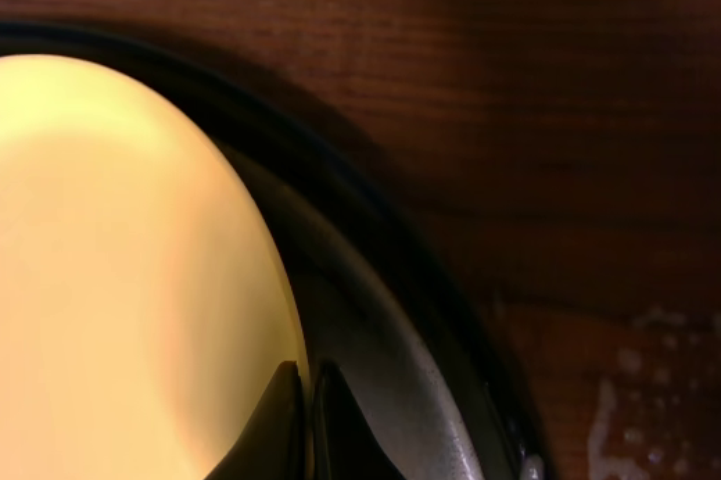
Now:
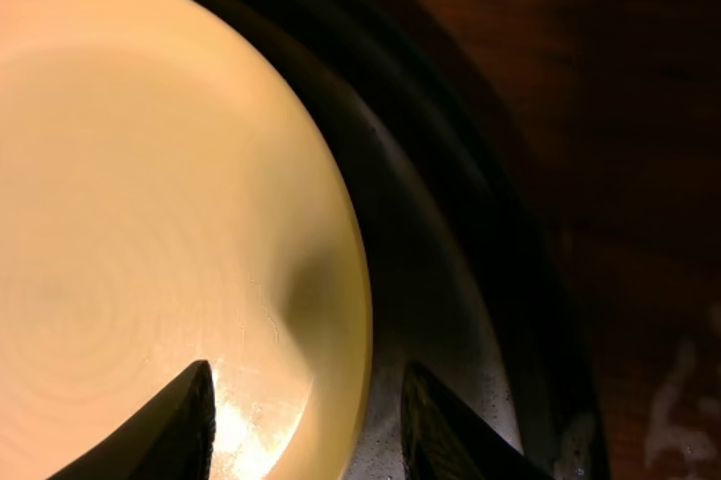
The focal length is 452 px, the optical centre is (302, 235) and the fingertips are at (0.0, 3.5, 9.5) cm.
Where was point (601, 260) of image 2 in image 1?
[528, 322]
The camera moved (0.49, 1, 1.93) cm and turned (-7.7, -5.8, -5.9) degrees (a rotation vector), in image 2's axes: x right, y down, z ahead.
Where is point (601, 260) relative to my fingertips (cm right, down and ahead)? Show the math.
Same point in image 1: (528, 322)
Lens distortion: small
With the camera's turn undone = (528, 322) rotated by (7.7, 5.8, 5.9) degrees = (575, 289)
Shift in y = 289 - 260 = 29 px
Pixels from centre = 289 - 235 = 54 px
Depth = (focal length * move down - pixels from centre * move ahead) / shift = (452 * 1 - 54 * 1.93) / 29 = (452 - 104.22) / 29 = 347.78 / 29 = 12.0 cm
Right of the camera = (x - centre x) * depth / focal length = (601 - 302) * 12.0 / 452 = 7.9 cm
Down from the camera = (y - centre y) * depth / focal length = (260 - 235) * 12.0 / 452 = 0.7 cm
From the fingertips = (right, down, depth) - fingertips = (7.9, 0.7, 12.0) - (0.0, 3.5, 9.5) = (7.9, -2.8, 2.5) cm
Between the fingers? no
